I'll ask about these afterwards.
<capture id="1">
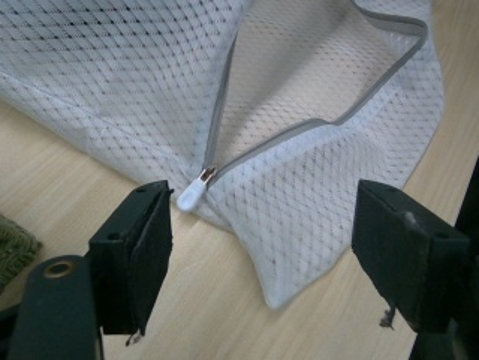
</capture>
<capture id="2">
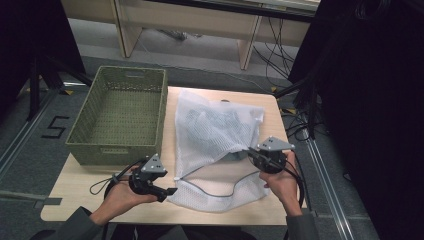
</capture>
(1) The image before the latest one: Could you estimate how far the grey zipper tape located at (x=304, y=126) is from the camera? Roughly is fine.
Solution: ~21 cm
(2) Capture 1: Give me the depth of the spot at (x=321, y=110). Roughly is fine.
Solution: ~22 cm
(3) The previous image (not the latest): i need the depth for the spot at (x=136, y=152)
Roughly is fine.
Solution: ~18 cm
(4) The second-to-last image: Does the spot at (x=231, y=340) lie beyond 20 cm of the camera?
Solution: Nope
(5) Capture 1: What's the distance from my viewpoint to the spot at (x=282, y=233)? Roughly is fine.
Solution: ~17 cm
